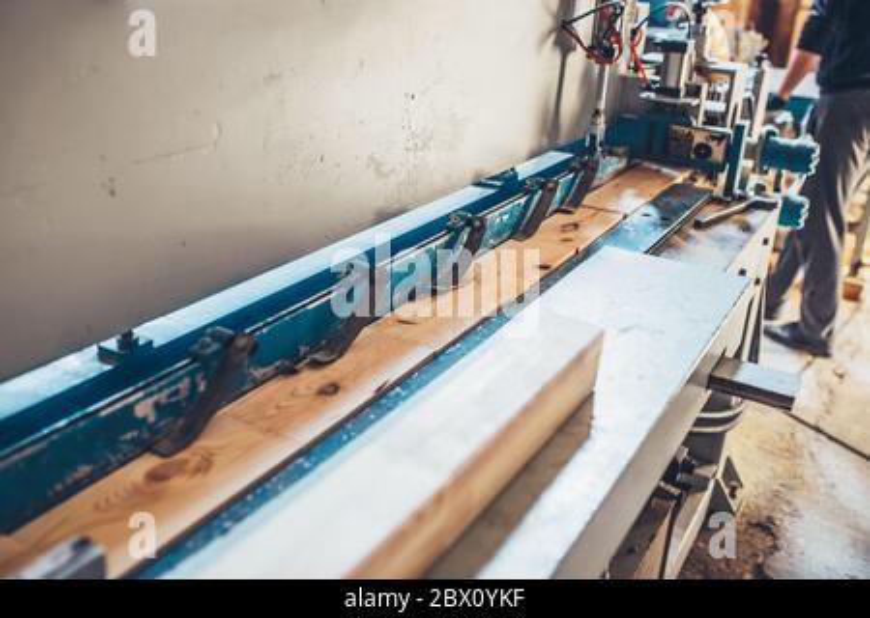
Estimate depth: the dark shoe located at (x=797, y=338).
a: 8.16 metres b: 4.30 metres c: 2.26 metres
b
